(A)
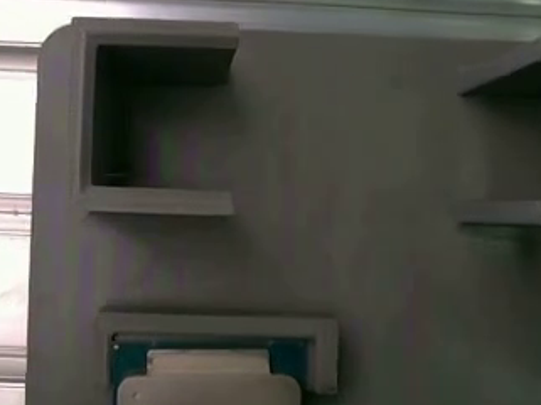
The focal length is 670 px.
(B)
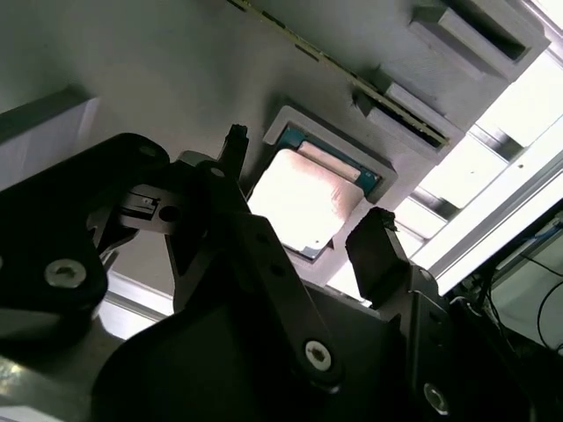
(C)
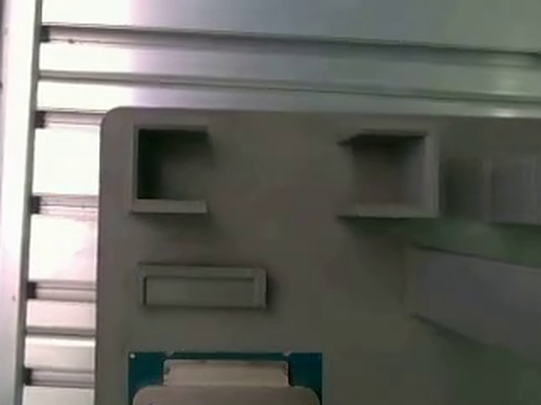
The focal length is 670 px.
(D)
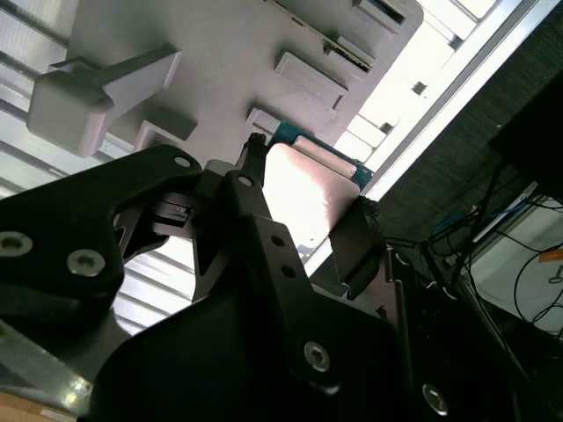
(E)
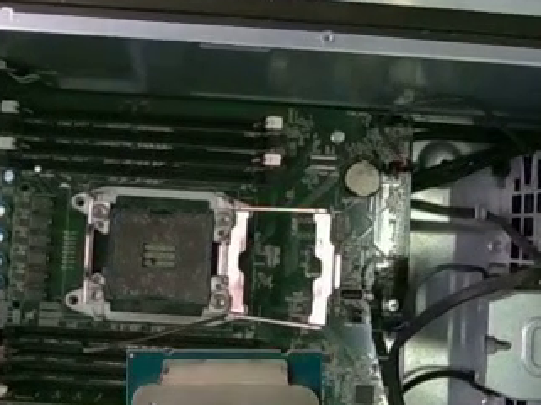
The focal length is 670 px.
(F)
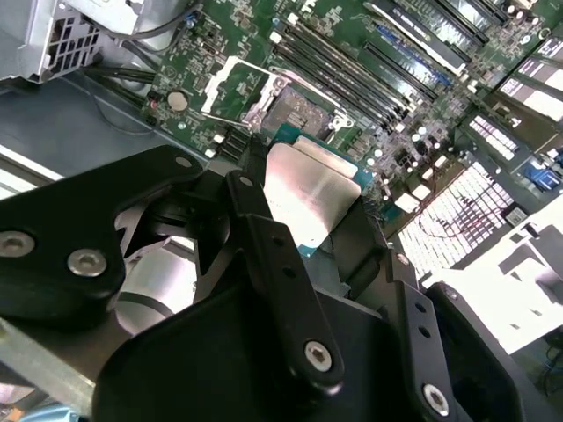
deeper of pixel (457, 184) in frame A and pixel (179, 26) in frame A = Pixel (457, 184) in frame A
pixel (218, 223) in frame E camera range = 38.1 centimetres
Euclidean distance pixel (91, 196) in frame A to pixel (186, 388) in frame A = 5.4 centimetres
